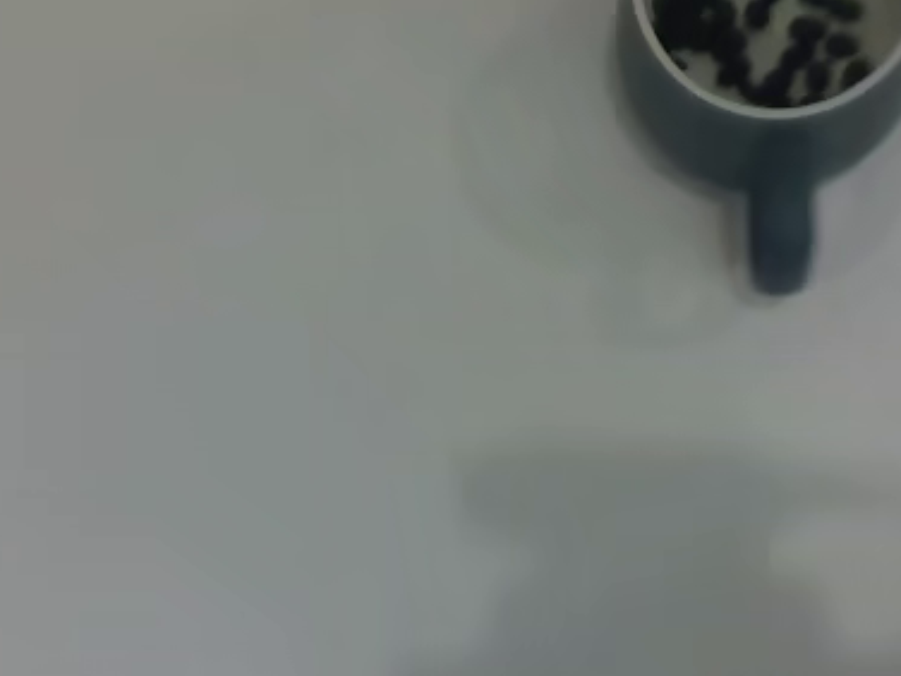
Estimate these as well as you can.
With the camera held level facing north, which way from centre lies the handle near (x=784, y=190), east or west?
East.

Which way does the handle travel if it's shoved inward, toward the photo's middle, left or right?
Left.

